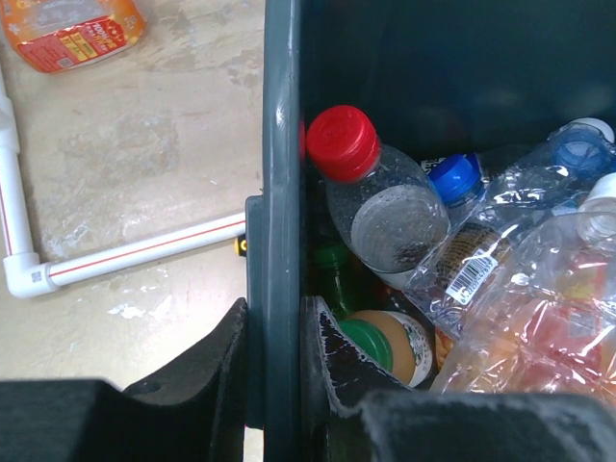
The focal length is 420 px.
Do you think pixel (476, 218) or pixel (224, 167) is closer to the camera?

pixel (476, 218)

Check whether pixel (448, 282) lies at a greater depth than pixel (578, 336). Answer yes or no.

yes

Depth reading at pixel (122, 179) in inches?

19.5 inches

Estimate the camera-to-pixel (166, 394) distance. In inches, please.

2.7 inches

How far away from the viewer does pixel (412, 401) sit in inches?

1.3 inches

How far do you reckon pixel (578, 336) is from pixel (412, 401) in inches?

7.6 inches

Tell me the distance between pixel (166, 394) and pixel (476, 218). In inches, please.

9.1 inches

